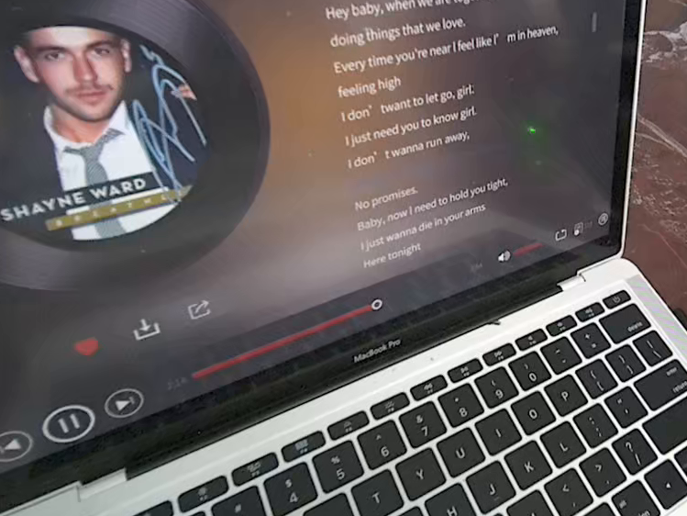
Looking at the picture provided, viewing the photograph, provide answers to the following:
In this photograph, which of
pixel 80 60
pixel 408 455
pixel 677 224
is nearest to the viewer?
pixel 80 60

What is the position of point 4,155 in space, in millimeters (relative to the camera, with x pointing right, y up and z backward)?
(-93, 30, -221)

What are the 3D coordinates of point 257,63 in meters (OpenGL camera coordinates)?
(-0.027, 0.063, -0.228)

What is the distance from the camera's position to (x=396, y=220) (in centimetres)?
27.6

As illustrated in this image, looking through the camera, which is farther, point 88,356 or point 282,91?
point 88,356

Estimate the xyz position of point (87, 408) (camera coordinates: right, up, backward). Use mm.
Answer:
(-85, -49, -270)

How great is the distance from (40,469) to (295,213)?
12.2 cm

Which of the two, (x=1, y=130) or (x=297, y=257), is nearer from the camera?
(x=1, y=130)

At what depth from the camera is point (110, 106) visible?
22.2cm

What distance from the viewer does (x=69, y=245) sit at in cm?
23.9

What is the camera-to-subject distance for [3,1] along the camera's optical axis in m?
0.202

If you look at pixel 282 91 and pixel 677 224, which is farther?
pixel 677 224

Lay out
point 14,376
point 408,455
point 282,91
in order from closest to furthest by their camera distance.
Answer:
point 282,91 < point 14,376 < point 408,455

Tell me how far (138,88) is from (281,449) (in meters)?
0.145

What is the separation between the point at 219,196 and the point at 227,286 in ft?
0.118

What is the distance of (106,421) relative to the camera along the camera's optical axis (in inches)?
10.82

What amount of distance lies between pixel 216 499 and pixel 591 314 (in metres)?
0.187

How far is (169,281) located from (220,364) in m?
0.042

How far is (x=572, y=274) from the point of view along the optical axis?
330mm

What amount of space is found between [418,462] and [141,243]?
13.4 cm

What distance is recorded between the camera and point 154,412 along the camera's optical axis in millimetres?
281

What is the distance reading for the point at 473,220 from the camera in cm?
28.9

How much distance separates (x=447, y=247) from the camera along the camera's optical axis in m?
0.291
